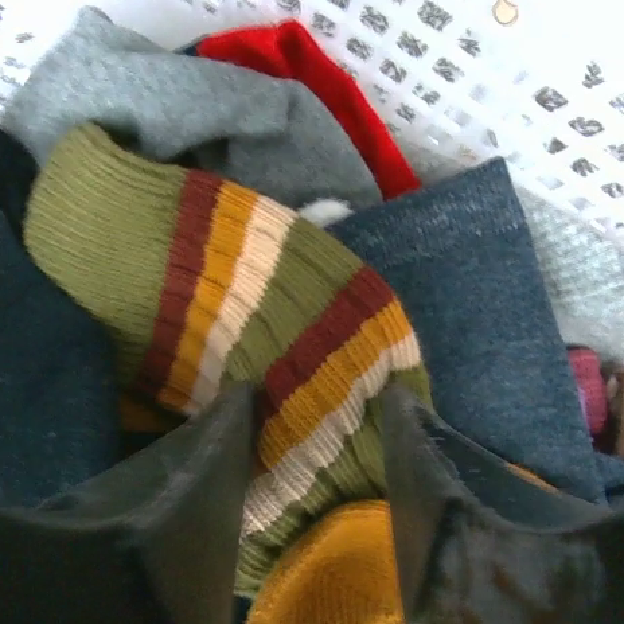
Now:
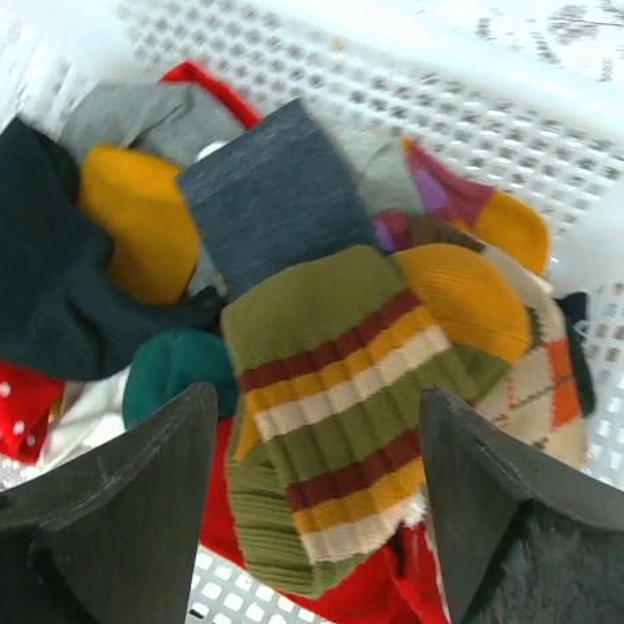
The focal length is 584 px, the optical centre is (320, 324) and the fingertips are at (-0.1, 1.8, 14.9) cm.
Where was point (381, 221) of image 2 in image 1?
[578, 383]
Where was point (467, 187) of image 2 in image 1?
out of view
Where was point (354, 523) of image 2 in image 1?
out of view
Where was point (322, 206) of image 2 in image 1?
[504, 359]
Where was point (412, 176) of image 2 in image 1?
out of view
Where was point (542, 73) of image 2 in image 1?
out of view
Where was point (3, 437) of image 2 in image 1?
out of view
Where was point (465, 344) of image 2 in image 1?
out of view
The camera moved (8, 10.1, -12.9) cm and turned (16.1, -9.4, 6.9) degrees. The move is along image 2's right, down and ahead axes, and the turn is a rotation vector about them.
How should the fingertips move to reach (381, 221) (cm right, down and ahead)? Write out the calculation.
Same point in image 1: (578, 383)
Lens distortion: small
Without the rotation = (578, 383) rotated by (-16.1, 9.4, -6.9) degrees = (743, 529)
Shift in x = 743 − 381 = 362 px
Pixels from centre = 743 − 320 = 423 px
Depth = (focal length × move right − pixels from centre × move ahead) / shift = (584 × 8 − 423 × (-12.9)) / 362 = (4672 − (-5456.7)) / 362 = 10128.7 / 362 = 28.0 cm
Right of the camera = (x − centre x) × depth / focal length = (381 − 320) × 28.0 / 584 = 2.9 cm
Down from the camera = (y − centre y) × depth / focal length = (221 − 324) × 28.0 / 584 = -4.9 cm
Offset = (right, down, depth) − fingertips = (2.9, -4.9, 28.0) − (-0.1, 1.8, 14.9) = (3.0, -6.7, 13.1) cm
Between the fingers? no
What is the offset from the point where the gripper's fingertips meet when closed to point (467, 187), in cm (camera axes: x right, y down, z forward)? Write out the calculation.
Same point in image 1: out of view, so can't triangulate
Depth by eye ≈ 28.3 cm
Right of the camera = (x − centre x) × depth / focal length = (467 − 320) × 28.3 / 584 = 7.1 cm
Down from the camera = (y − centre y) × depth / focal length = (187 − 324) × 28.3 / 584 = -6.6 cm
Offset = (right, down, depth) − fingertips = (7.1, -6.6, 28.3) − (-0.1, 1.8, 14.9) = (7.2, -8.4, 13.4) cm
Between the fingers? no
